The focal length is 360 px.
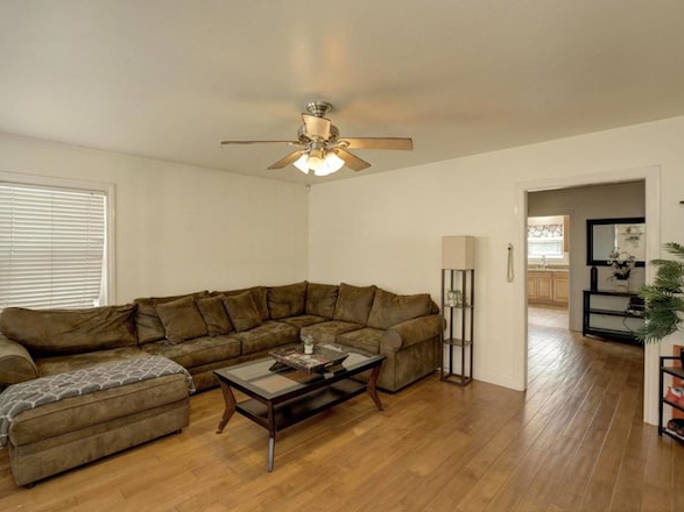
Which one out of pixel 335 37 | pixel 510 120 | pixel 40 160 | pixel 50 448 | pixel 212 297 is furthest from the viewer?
pixel 212 297

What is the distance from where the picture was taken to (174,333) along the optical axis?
380 centimetres

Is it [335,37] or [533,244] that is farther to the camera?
[533,244]

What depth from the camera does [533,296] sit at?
9.21 meters

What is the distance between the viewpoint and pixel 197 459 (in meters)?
2.50

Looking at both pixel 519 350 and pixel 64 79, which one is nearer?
pixel 64 79

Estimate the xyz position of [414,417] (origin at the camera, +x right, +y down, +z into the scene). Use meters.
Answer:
(0.63, 1.41, 3.09)

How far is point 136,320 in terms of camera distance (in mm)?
3860

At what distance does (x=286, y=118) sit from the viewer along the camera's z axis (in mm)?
2874

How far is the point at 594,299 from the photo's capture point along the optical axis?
234 inches

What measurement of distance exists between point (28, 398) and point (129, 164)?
2672 mm

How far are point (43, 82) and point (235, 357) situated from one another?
2.84 meters

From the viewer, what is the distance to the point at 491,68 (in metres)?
2.08

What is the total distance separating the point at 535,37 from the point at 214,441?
10.8 feet

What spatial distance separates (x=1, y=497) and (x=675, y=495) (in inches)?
156

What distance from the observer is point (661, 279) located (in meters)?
2.63

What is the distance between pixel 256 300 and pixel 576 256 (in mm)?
5476

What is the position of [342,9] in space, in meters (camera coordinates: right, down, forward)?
(0.00, -1.10, 1.60)

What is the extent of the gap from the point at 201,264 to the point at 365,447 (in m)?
3.16

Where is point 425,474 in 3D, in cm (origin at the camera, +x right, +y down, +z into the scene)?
(55, 142, 230)

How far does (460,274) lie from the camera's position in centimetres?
415

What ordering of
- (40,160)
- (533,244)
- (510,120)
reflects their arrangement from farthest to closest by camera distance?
(533,244)
(40,160)
(510,120)

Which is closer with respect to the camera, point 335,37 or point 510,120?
point 335,37
